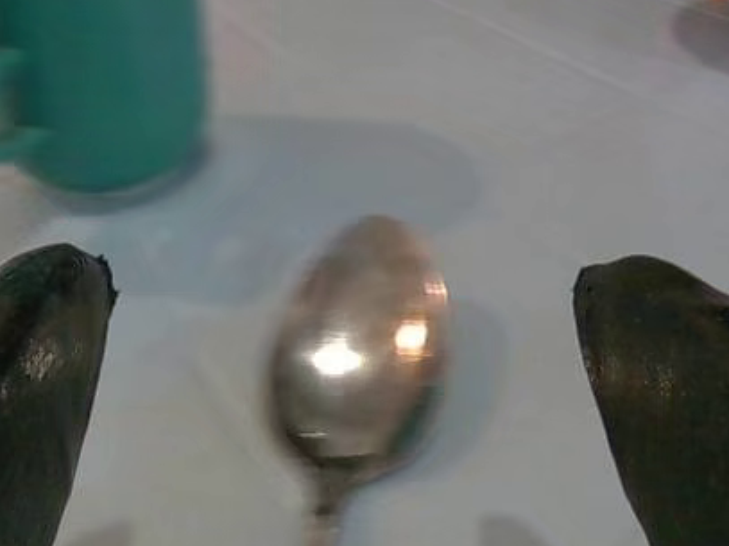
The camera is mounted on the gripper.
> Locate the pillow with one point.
Pillow not found
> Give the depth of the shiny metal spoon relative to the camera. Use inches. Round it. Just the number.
6
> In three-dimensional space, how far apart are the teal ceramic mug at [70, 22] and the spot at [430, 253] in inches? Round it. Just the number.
5
